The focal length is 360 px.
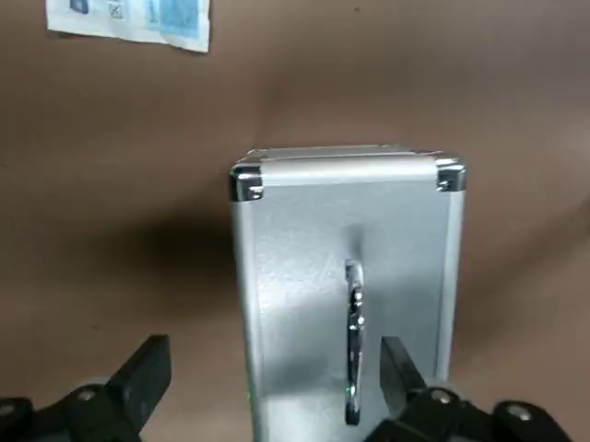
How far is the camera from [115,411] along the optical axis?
3.50 inches

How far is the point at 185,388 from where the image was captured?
44.9 centimetres

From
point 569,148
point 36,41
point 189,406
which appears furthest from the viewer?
point 189,406

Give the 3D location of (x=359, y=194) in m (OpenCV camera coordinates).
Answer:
(0.041, -0.020, 0.234)

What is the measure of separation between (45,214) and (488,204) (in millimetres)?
486

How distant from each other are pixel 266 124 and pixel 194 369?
1.010 feet

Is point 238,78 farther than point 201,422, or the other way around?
point 201,422

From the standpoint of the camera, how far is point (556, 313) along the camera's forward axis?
44.7cm

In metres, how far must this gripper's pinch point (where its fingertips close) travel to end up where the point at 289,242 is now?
0.09

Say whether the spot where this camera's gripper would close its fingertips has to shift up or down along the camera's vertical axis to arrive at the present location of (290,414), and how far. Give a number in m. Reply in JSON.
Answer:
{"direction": "down", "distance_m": 0.099}

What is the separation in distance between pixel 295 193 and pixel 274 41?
197 mm

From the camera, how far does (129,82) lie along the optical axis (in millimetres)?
349

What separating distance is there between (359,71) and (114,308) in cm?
37.6

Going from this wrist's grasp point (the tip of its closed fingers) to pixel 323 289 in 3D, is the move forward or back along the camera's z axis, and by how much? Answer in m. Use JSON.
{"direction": "forward", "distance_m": 0.095}

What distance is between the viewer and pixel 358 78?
0.36 metres

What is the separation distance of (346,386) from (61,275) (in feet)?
1.10

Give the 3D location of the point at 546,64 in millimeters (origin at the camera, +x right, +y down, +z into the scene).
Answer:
(257, -166, 364)

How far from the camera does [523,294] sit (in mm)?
437

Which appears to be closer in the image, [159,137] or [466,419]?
[466,419]

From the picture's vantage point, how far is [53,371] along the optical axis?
432 mm

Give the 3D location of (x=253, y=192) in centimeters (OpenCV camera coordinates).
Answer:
(-2.7, -2.1, 22.8)

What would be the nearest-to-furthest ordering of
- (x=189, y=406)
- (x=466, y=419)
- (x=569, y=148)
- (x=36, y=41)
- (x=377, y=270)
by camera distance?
(x=466, y=419), (x=377, y=270), (x=36, y=41), (x=569, y=148), (x=189, y=406)

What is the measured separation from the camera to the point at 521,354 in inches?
18.18

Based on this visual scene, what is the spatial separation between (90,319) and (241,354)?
182mm

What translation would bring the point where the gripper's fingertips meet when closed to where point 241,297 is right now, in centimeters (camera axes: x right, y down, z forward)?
(-3.1, 0.0, 9.5)

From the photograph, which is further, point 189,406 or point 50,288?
point 189,406

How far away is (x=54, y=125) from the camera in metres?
0.36
